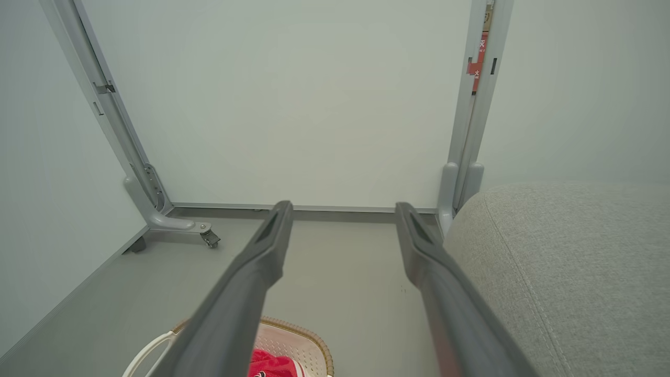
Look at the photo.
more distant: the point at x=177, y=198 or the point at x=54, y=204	point at x=177, y=198
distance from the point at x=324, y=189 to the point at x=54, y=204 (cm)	66
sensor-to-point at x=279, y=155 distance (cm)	77
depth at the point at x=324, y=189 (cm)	81
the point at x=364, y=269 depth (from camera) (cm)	70
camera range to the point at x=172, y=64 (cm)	67
